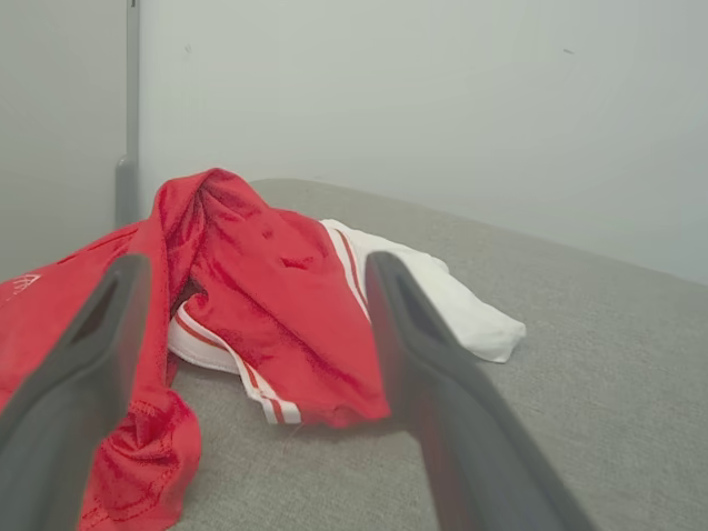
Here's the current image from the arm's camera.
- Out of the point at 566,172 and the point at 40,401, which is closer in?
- the point at 40,401
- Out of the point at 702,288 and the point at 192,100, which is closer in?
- the point at 702,288
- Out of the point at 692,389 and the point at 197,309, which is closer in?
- the point at 197,309
